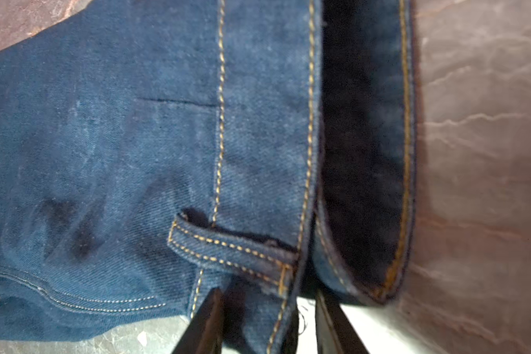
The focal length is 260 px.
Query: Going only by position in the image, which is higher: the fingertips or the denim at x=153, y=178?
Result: the denim at x=153, y=178
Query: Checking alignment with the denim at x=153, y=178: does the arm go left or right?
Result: left
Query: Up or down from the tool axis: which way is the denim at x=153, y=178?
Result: up
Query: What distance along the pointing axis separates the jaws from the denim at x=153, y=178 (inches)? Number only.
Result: 1.9
